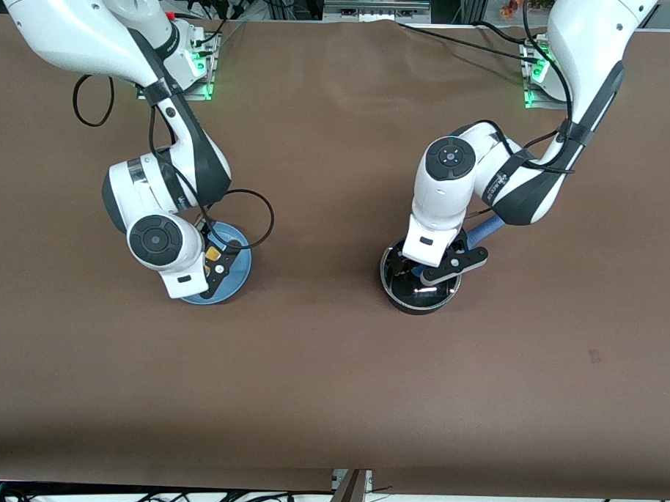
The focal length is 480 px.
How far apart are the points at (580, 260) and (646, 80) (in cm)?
56.9
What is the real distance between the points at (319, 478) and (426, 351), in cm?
34.0
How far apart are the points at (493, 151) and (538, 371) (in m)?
0.551
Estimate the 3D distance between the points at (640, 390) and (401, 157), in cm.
75.3
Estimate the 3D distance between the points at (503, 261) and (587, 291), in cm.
19.8
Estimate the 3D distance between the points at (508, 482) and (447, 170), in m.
0.671
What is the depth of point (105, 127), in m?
1.225
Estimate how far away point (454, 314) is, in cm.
107.3
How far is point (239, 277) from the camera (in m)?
1.091
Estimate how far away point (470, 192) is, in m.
0.687
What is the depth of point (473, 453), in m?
0.976
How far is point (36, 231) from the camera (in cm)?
113.4
